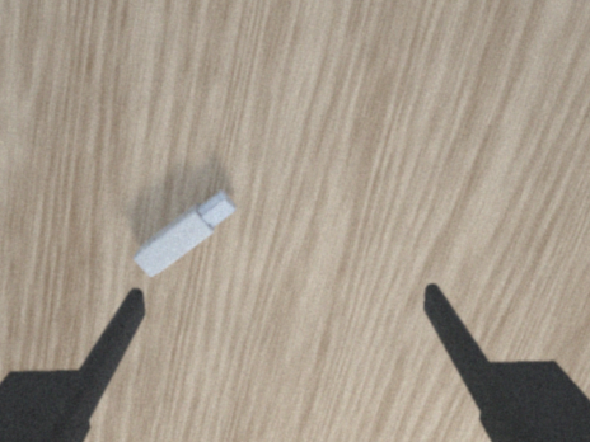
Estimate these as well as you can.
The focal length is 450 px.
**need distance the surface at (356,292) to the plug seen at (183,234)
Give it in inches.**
4.0in

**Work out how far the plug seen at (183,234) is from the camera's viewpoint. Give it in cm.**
22.4cm

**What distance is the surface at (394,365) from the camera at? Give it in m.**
0.278m

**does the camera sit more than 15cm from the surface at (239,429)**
yes

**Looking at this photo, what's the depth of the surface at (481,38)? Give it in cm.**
21.3cm

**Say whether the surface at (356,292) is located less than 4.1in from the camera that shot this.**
no

